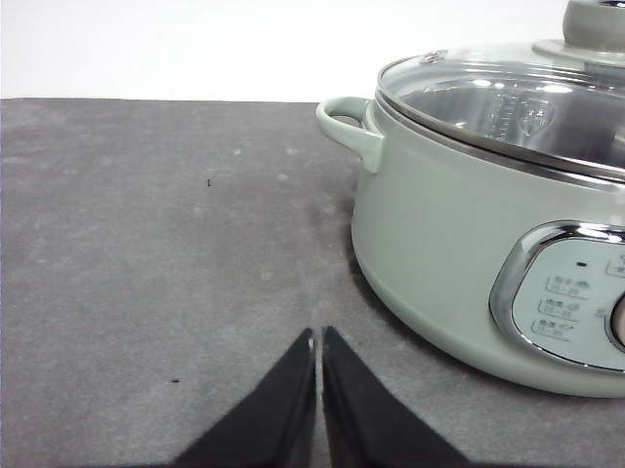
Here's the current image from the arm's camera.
- Which is closer to where the photo was taken from, the spot at (167, 177) or the steamer located at (469, 245)?
Options: the spot at (167, 177) | the steamer located at (469, 245)
- the steamer located at (469, 245)
- Which is closer to where the photo was taken from, the spot at (63, 194) or the spot at (395, 239)?
Options: the spot at (63, 194) | the spot at (395, 239)
- the spot at (395, 239)
- Which is closer to where the photo was taken from, the spot at (96, 232) or the spot at (67, 350)?
Options: the spot at (96, 232) | the spot at (67, 350)
- the spot at (67, 350)
- So how far away from us is the spot at (607, 54) in this picture?
Options: 5.9 in | 9.3 in
- 9.3 in
